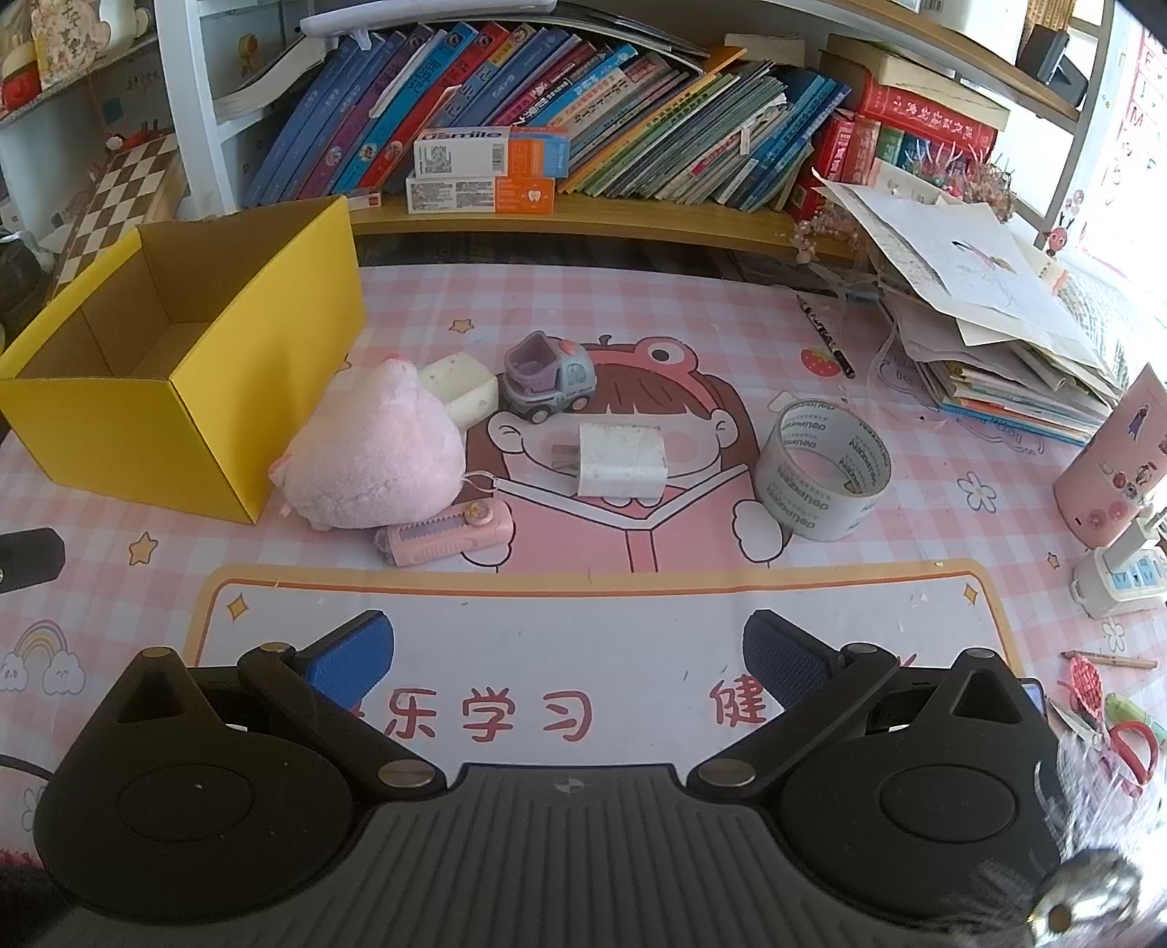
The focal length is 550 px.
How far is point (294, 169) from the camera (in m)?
0.469
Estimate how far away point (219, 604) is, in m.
0.260
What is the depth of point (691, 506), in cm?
32.3
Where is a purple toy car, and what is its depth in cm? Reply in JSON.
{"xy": [551, 376], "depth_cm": 33.8}
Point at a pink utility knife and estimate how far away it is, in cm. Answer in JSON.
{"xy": [446, 542], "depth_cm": 28.4}
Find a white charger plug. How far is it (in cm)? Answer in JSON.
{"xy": [621, 460], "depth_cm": 30.8}
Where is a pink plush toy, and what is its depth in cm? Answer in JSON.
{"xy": [380, 460], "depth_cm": 24.7}
